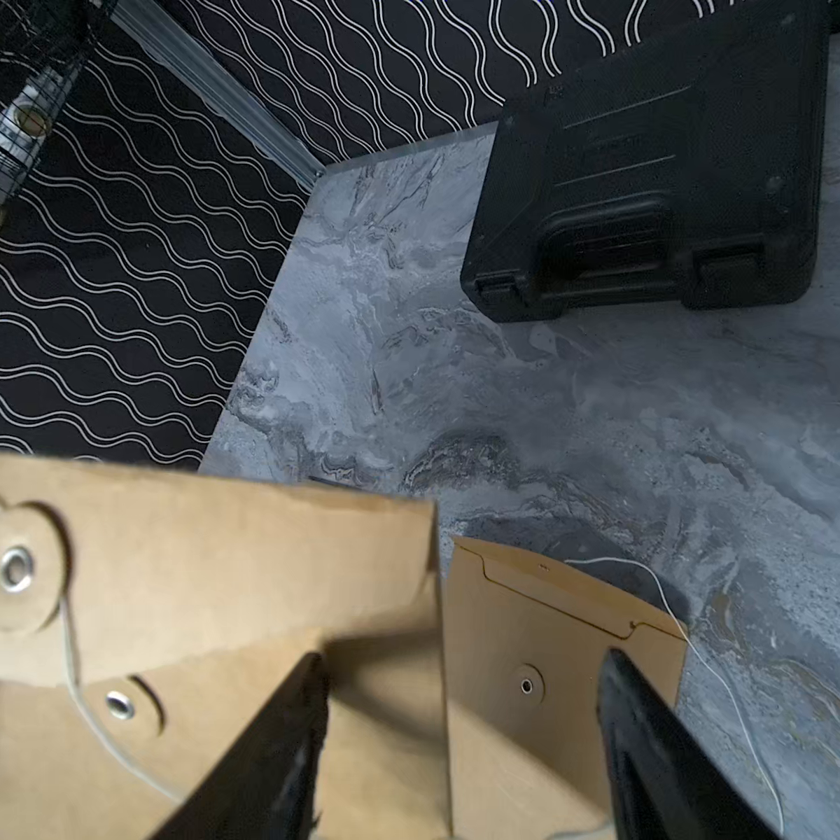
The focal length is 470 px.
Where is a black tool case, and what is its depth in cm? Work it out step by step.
Pixel: (650, 194)
Opposite edges: (488, 170), (821, 148)
Size in the image = sqrt((821 - 488)^2 + (170 - 148)^2) = 334 px
Actual size ≈ 23.3 cm
Distance from the camera = focal length * actual size / size in the image = 470 * 23.3 / 334 = 32.8 cm
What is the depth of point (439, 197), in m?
0.544
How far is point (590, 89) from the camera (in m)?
0.370
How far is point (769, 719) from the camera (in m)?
0.241
